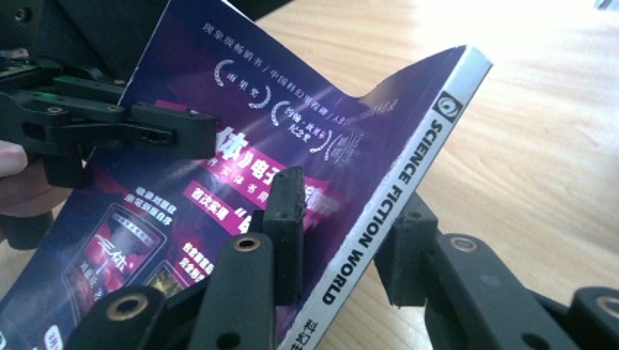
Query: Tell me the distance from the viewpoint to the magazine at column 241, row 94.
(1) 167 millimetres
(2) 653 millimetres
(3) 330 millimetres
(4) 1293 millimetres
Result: 1
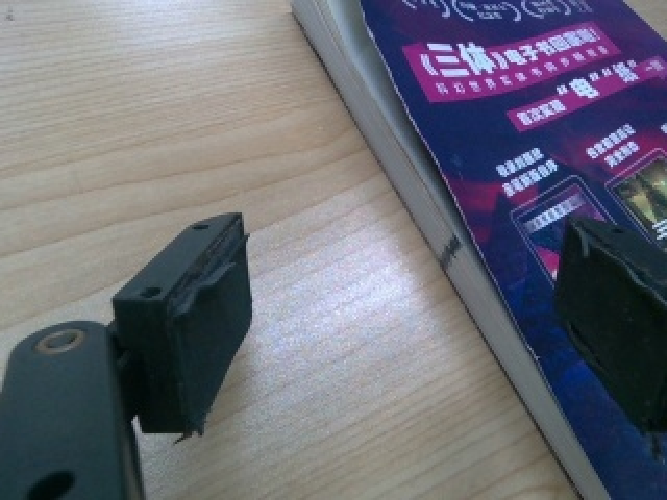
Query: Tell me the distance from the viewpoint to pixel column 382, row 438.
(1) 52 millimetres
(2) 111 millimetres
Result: 2
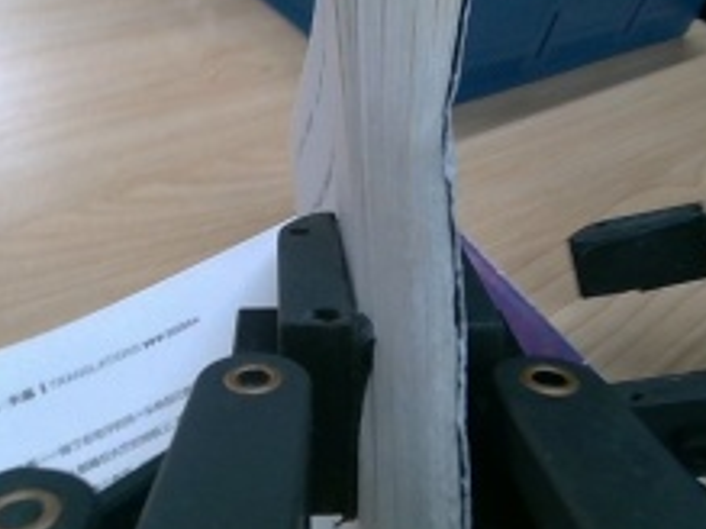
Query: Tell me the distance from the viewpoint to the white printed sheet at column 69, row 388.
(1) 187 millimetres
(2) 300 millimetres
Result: 1
